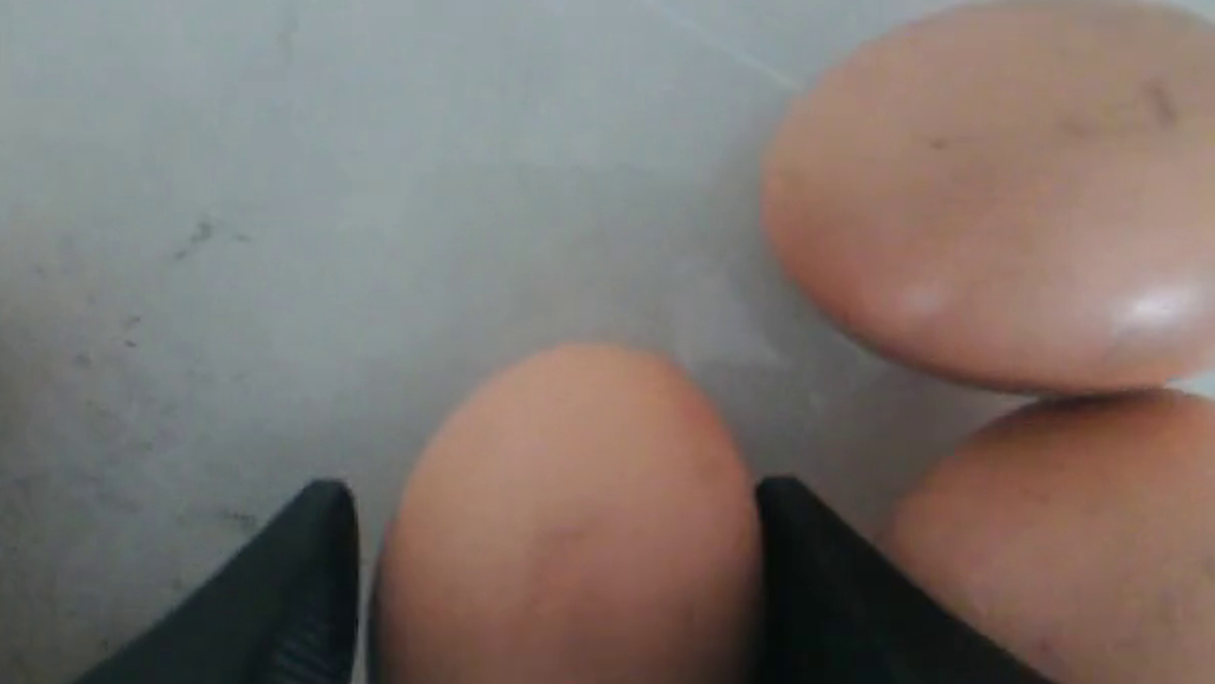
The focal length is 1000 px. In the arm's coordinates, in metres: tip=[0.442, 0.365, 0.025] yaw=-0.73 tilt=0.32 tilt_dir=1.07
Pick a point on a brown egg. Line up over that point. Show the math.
Brown egg: at (564, 593)
Where the gripper would land: (555, 551)
Offset right in the picture ≈ 0.002 m
Offset up in the picture ≈ 0.003 m
Picture right, in the arm's axes = (cos(yaw), sin(yaw)) = (cos(-0.73), sin(-0.73)) = (0.745, -0.667)
Picture up, in the arm's axes = (-sin(yaw), cos(yaw)) = (0.667, 0.745)
Move = offset right × picture right + offset up × picture up = 0.002 × (0.745, -0.667) + 0.003 × (0.667, 0.745) = (0.003, 0.001) m
New position = tip + move = (0.442, 0.365) + (0.003, 0.001) = (0.445, 0.366) m
Length of the move = √(0.003² + 0.001²) = 0.003 m
Lined up before the move (within 0.02 m)? 0.003 < 0.02, so yes
